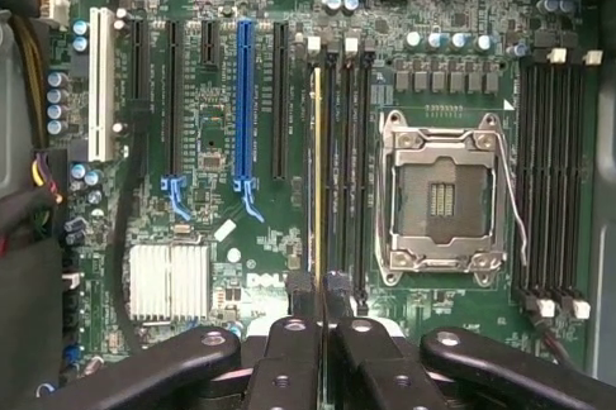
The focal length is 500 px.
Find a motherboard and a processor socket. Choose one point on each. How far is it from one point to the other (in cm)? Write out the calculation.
Motherboard: pixel (214, 122), depth ≈ 29.1 cm
Processor socket: pixel (441, 198), depth ≈ 29.0 cm
Difference across the image ≈ 13.9 cm
Depth difference = 29.1 - 29.0 = 0.1 cm
Total distance = √(difference across the image² + depth difference²) = √(13.9² + 0.1²) = 13.9 cm
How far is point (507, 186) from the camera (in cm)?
29.3
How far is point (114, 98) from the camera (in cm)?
28.8
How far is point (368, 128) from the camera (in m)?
0.291
